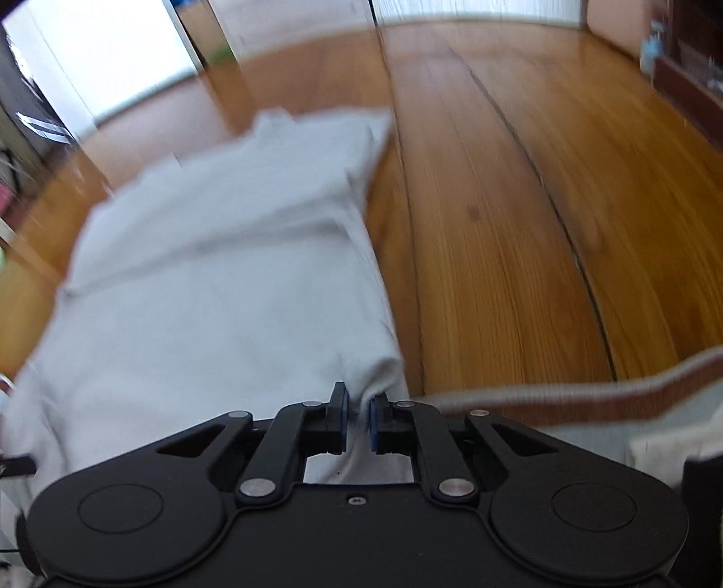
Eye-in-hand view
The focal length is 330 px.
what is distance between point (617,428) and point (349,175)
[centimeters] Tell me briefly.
It comes to 29.6 cm.
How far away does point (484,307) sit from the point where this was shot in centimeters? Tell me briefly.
Looks like 22.5 cm.
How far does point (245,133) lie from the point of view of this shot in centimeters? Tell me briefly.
The depth is 45.1 cm.
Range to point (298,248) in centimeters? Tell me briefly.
Point (298,248) sits about 28.0 cm away.
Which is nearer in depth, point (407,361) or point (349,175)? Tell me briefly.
I'd say point (407,361).
